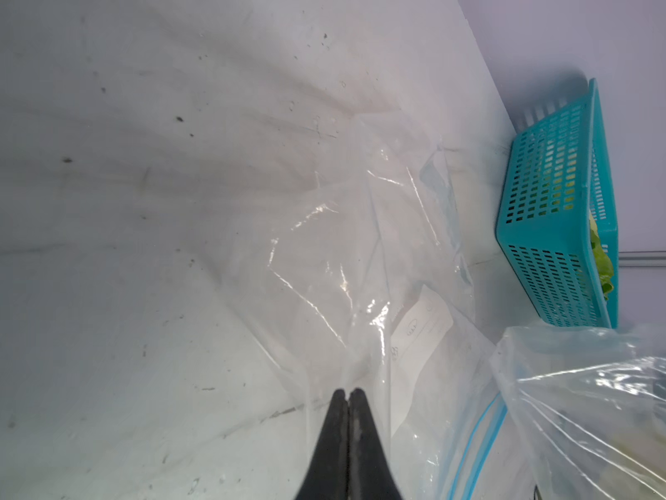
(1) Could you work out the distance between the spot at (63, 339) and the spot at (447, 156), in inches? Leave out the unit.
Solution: 12.5
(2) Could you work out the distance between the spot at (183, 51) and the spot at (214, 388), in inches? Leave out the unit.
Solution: 6.0
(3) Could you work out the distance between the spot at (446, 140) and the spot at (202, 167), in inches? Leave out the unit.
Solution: 10.0
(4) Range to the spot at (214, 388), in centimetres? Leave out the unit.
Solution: 14.1
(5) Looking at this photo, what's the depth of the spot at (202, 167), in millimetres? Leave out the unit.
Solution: 140
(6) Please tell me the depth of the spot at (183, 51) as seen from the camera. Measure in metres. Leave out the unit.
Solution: 0.137
